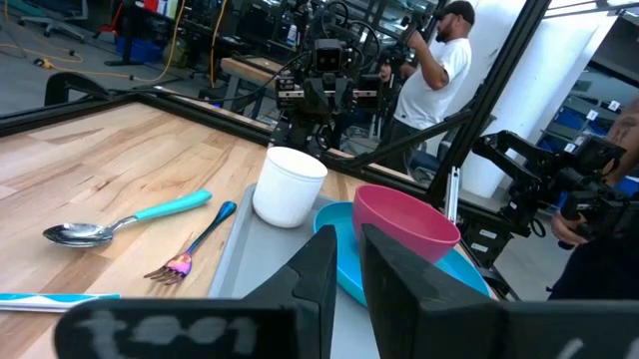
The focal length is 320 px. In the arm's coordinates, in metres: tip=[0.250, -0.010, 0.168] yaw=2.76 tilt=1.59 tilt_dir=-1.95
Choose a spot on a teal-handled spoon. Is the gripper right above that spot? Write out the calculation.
Teal-handled spoon: at (72, 234)
Where the gripper would land: below the image
Error right in the image ≈ -0.190 m
Error up in the image ≈ 0.157 m
Image right, in the arm's axes = (cos(yaw), sin(yaw)) = (cos(2.76), sin(2.76)) = (-0.928, 0.372)
Image up, in the arm's axes = (-sin(yaw), cos(yaw)) = (-0.372, -0.928)
Move = error right · image right + error up · image up = -0.190 · (-0.928, 0.372) + 0.157 · (-0.372, -0.928) = (0.118, -0.216) m
Goal = tip + move = (0.250, -0.010) + (0.118, -0.216) = (0.368, -0.226) m
Length of the move = √(0.118² + (-0.216)²) = 0.246 m
Lined up (within 0.02 m)? 0.246 ≥ 0.02, so no
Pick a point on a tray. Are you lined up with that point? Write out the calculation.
Tray: at (263, 244)
Where the gripper would land: below the image
Error right in the image ≈ -0.026 m
Error up in the image ≈ 0.259 m
Image right, in the arm's axes = (cos(yaw), sin(yaw)) = (cos(2.76), sin(2.76)) = (-0.928, 0.372)
Image up, in the arm's axes = (-sin(yaw), cos(yaw)) = (-0.372, -0.928)
Move = error right · image right + error up · image up = -0.026 · (-0.928, 0.372) + 0.259 · (-0.372, -0.928) = (-0.072, -0.250) m
Goal = tip + move = (0.250, -0.010) + (-0.072, -0.250) = (0.178, -0.260) m
Length of the move = √((-0.072)² + (-0.250)²) = 0.260 m
Lined up (within 0.02 m)? 0.260 ≥ 0.02, so no
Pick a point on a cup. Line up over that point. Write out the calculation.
Cup: at (294, 174)
Where the gripper would land: below the image
Error right in the image ≈ -0.020 m
Error up in the image ≈ 0.296 m
Image right, in the arm's axes = (cos(yaw), sin(yaw)) = (cos(2.76), sin(2.76)) = (-0.928, 0.372)
Image up, in the arm's axes = (-sin(yaw), cos(yaw)) = (-0.372, -0.928)
Move = error right · image right + error up · image up = -0.020 · (-0.928, 0.372) + 0.296 · (-0.372, -0.928) = (-0.092, -0.282) m
Goal = tip + move = (0.250, -0.010) + (-0.092, -0.282) = (0.158, -0.292) m
Length of the move = √((-0.092)² + (-0.282)²) = 0.297 m
Lined up already (within 0.02 m)? 0.297 ≥ 0.02, so no
